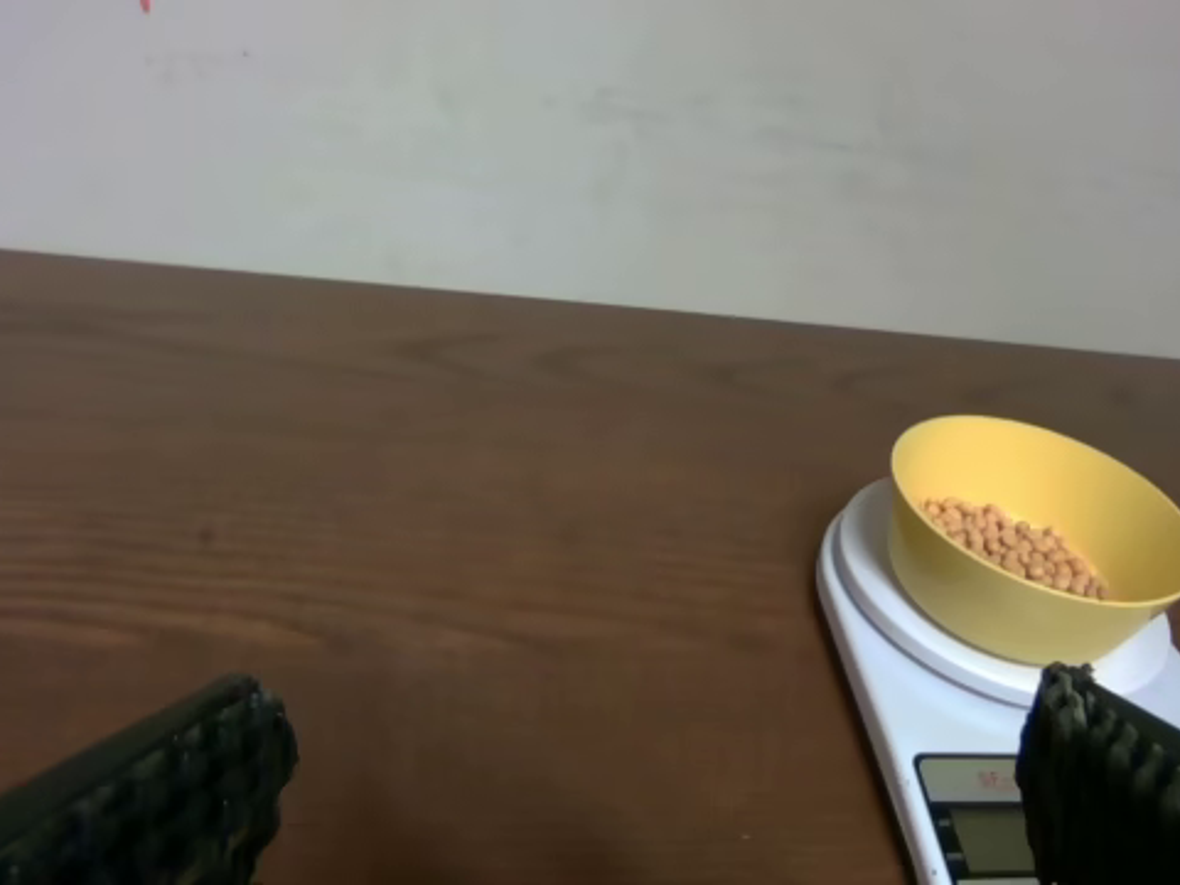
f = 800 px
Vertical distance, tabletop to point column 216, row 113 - 10.4cm
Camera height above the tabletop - 24.0cm
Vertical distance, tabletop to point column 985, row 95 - 18.5cm
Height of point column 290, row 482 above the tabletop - 0.0cm
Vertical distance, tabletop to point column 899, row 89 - 17.9cm
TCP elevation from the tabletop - 16.1cm
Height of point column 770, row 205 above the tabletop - 8.7cm
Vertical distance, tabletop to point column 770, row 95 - 16.2cm
